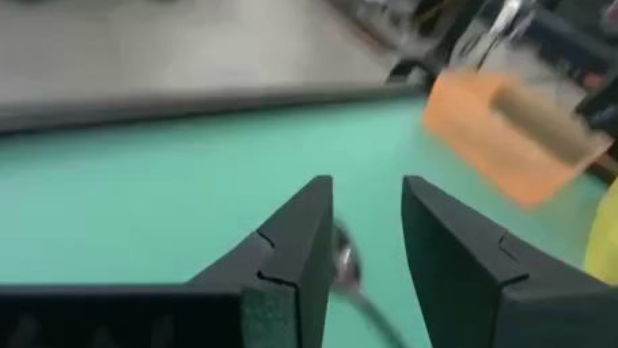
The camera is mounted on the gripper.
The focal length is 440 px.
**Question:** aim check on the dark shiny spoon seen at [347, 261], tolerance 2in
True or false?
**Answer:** False

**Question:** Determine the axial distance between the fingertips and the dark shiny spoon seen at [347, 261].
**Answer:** The axial distance from the jaws to the dark shiny spoon seen at [347, 261] is 5.8in.

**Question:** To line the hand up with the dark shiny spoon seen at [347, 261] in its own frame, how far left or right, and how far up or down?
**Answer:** The alignment correction needed for the dark shiny spoon seen at [347, 261] in the tool frame is 0.1in right and 5.3in down.

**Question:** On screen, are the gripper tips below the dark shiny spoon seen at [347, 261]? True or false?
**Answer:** False.

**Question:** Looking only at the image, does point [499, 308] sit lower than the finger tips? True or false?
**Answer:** True.

